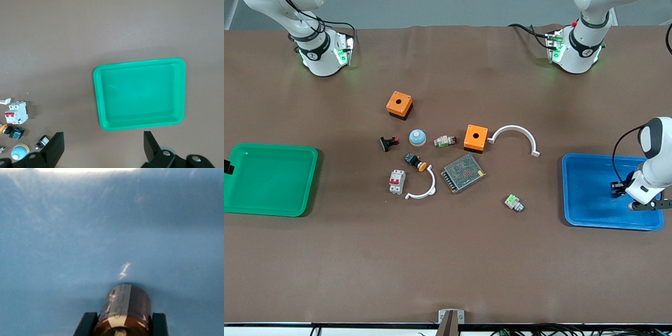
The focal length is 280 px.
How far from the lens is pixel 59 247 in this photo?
0.185 m

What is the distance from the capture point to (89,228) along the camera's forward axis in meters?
0.178

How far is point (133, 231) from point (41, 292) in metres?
0.074

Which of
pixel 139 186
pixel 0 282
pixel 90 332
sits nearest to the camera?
pixel 90 332

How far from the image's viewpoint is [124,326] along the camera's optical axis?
0.142 meters

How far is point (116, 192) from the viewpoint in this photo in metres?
0.170

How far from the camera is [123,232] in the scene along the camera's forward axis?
6.93 inches

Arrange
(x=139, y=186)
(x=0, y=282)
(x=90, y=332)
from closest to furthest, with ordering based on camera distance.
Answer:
(x=90, y=332)
(x=139, y=186)
(x=0, y=282)

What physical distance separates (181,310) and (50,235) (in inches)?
3.79

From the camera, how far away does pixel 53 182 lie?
0.174m

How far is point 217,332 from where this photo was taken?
18.4cm

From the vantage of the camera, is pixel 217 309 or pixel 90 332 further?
pixel 217 309

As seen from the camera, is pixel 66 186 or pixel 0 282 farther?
pixel 0 282

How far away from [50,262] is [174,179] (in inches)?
3.69

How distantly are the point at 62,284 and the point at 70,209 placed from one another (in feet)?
0.164

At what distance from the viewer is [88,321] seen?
6.04 inches

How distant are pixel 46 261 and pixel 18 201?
42 mm

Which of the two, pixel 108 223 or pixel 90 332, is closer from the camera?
pixel 90 332

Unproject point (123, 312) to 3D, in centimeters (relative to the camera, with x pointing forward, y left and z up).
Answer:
(14.6, -0.6, -3.1)

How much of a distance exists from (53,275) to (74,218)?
40 millimetres

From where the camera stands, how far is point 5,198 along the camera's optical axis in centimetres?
18.1

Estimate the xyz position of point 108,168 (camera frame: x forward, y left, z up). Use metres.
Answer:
(0.167, 0.002, 0.050)

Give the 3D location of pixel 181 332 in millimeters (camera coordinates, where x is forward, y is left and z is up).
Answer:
(187, -46, -53)
